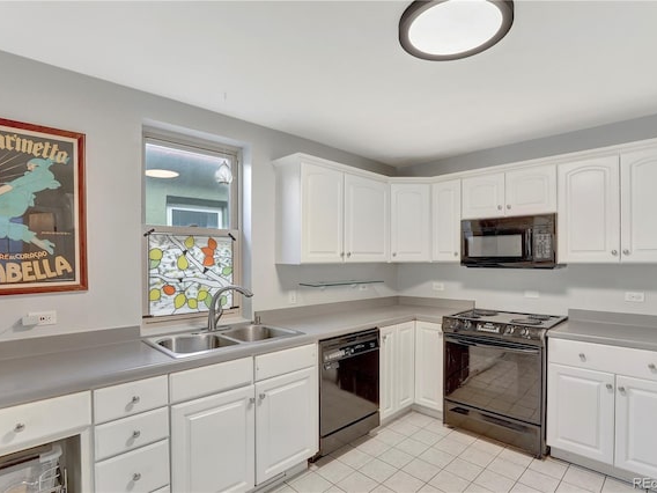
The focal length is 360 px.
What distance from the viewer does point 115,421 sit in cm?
165

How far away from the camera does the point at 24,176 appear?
6.30 feet

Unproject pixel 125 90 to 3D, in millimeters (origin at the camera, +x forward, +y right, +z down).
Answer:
(2245, -1240, -952)

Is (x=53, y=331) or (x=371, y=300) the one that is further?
(x=371, y=300)

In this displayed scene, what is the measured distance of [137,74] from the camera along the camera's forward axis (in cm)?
210

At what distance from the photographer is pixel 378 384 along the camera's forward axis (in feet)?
9.54

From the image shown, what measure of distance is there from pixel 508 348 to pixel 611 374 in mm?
621

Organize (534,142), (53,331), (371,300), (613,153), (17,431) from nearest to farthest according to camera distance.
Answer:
(17,431), (53,331), (613,153), (534,142), (371,300)

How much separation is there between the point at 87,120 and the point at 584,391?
140 inches

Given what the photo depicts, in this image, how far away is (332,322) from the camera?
2904mm

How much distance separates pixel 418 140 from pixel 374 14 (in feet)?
5.98

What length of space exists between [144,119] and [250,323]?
1.58 meters

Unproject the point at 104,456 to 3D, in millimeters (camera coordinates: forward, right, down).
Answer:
(1619, -985, 926)

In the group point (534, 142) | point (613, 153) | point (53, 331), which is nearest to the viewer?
point (53, 331)

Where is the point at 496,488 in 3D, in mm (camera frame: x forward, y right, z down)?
(2217, 1048, 1507)

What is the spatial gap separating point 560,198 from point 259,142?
240 cm

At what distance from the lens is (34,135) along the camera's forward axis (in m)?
1.95

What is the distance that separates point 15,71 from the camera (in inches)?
75.0

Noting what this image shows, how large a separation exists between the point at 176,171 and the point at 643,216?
3284mm

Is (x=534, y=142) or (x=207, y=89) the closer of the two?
(x=207, y=89)

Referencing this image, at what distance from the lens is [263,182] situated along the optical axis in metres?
2.93

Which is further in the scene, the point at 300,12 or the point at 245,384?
the point at 245,384

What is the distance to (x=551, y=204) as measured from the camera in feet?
9.20
